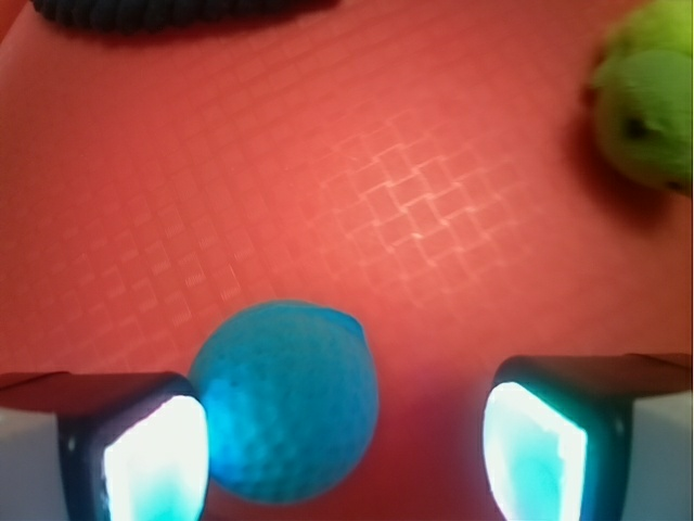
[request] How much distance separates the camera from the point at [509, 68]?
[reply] About 11.7 centimetres.
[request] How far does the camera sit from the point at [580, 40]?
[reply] About 11.3 centimetres.
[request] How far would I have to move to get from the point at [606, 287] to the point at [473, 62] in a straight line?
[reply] About 8.5 centimetres.
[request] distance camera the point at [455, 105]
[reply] About 11.7 centimetres.
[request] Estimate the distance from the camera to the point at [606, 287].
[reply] About 10.5 centimetres.
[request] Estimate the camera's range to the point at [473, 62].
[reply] About 11.8 centimetres.
